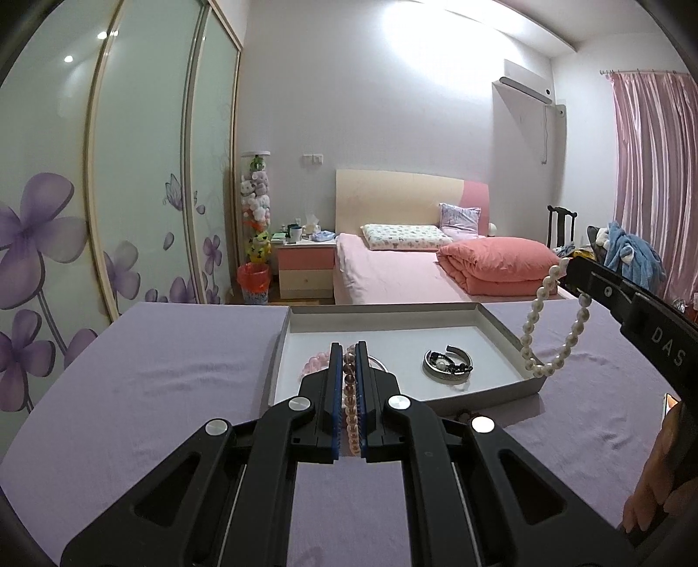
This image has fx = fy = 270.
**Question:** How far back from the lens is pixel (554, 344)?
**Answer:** I'd estimate 0.36 m.

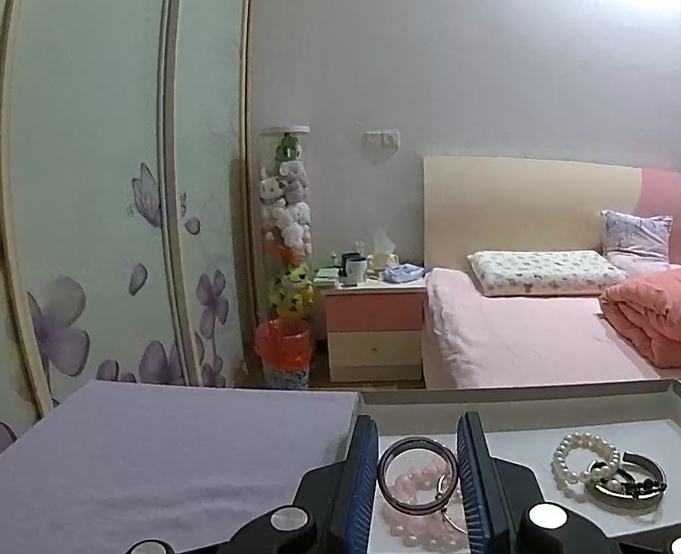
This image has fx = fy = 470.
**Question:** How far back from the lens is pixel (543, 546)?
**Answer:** I'd estimate 0.07 m.

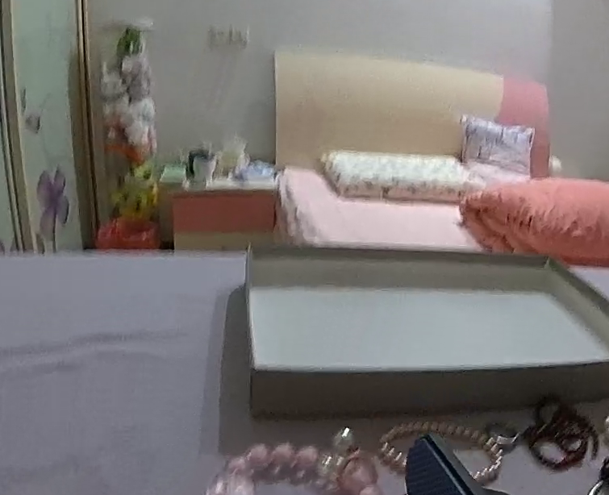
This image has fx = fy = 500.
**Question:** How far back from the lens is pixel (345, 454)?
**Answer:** I'd estimate 0.25 m.

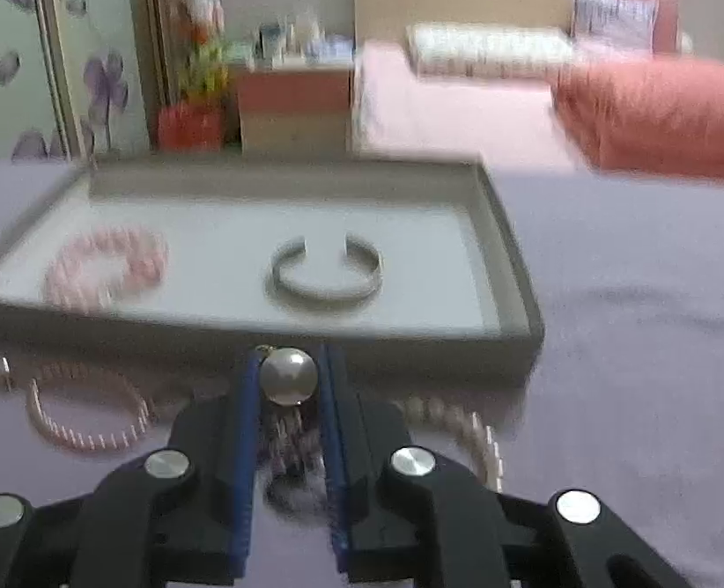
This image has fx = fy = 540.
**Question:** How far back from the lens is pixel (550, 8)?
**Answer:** I'd estimate 1.95 m.

